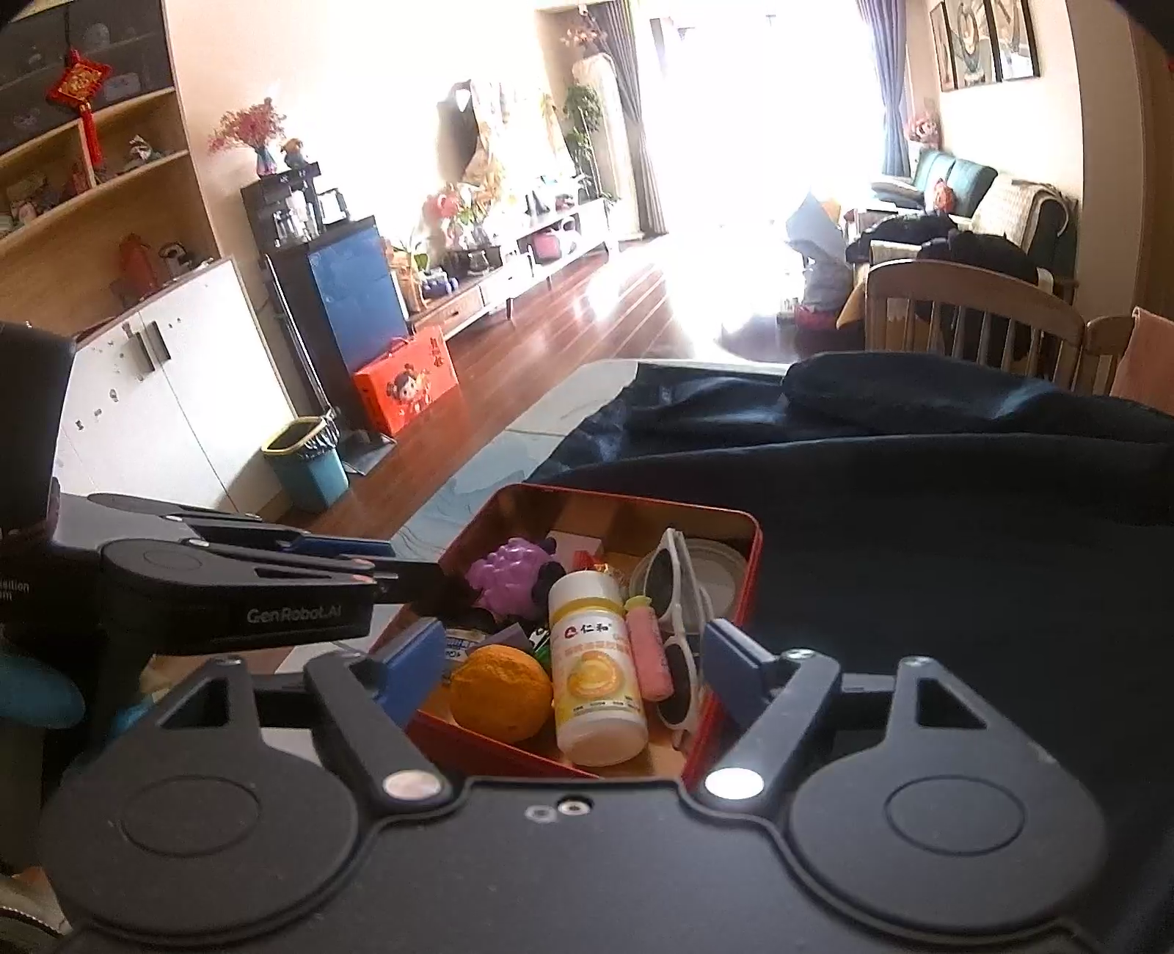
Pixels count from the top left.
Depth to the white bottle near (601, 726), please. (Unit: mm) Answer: about 242 millimeters
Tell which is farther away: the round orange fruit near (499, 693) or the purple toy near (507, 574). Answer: the purple toy
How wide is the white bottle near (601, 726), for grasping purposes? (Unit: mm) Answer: about 42 millimeters
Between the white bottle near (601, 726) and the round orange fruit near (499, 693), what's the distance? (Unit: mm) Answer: about 56 millimeters
